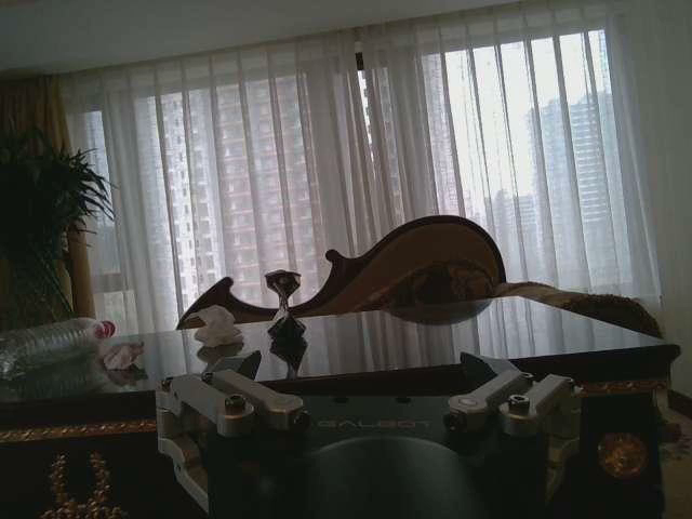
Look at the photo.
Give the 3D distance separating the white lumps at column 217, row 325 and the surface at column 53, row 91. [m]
About 2.91 meters, straight-line.
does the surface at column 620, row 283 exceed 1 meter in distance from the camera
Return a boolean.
True
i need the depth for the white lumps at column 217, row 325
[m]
Close to 0.64 meters.
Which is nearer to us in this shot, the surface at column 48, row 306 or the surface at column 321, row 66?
Closer: the surface at column 48, row 306
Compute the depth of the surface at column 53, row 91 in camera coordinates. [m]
2.69 meters or so.
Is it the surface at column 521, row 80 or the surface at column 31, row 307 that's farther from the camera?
It's the surface at column 521, row 80.
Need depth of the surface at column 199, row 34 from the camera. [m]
Somewhere near 2.37 meters.
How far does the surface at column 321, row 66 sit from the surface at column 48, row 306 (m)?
I'd say 2.08 meters.
